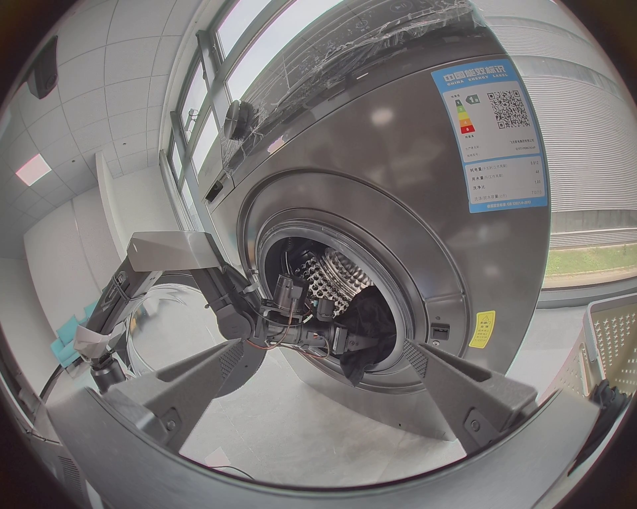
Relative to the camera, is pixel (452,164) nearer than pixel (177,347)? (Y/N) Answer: Y
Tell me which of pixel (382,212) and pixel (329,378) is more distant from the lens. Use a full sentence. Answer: Measured from the camera, the farther of pixel (382,212) and pixel (329,378) is pixel (329,378).
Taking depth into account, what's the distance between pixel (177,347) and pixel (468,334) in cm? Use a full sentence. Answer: Taking depth into account, pixel (177,347) and pixel (468,334) are 53.4cm apart.
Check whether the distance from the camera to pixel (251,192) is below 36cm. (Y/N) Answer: Y
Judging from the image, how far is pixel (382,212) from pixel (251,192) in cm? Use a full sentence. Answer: Measured point to point, pixel (382,212) and pixel (251,192) are 20.4cm apart.
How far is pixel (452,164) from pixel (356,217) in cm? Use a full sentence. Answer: The 3D distance between pixel (452,164) and pixel (356,217) comes to 10.1cm.
